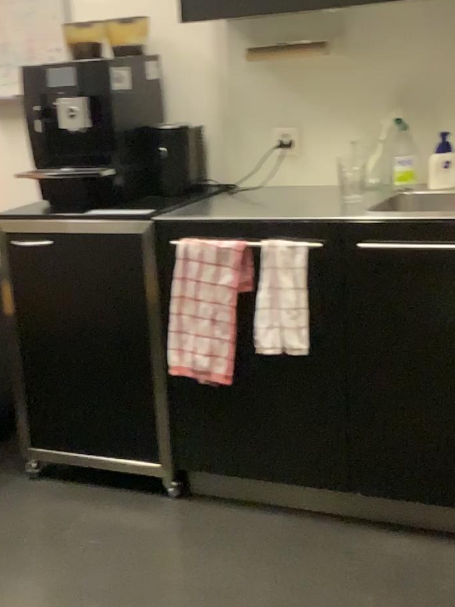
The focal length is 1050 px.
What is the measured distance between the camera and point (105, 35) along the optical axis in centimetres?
341

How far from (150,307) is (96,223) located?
30 centimetres

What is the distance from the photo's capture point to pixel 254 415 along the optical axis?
3101 millimetres

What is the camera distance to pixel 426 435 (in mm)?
2895

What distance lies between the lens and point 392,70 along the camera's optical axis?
330 centimetres

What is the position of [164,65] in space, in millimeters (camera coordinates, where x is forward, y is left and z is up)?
(3570, 212, 804)

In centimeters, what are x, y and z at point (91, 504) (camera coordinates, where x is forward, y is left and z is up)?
(330, 43, -64)

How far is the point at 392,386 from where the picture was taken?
290cm

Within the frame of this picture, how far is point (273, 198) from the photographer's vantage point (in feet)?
11.2

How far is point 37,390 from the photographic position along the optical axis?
136 inches

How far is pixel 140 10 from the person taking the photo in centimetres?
358

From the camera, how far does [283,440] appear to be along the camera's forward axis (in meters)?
3.08

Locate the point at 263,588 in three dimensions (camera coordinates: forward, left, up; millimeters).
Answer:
(2717, -93, -733)
